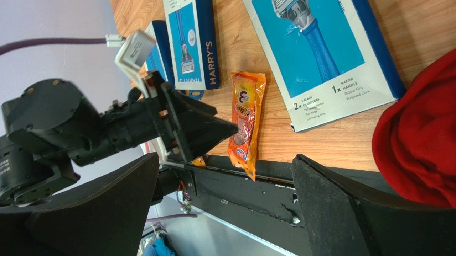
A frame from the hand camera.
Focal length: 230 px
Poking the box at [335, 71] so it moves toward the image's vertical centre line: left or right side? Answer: Right
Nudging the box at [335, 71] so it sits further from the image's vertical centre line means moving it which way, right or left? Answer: Right
